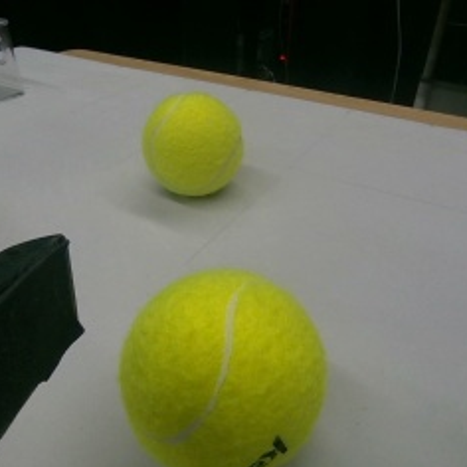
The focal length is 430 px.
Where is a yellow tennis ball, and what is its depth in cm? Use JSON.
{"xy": [224, 371], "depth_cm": 11.1}
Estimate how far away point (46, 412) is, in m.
0.17
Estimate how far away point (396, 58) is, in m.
1.49
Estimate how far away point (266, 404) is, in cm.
11.1
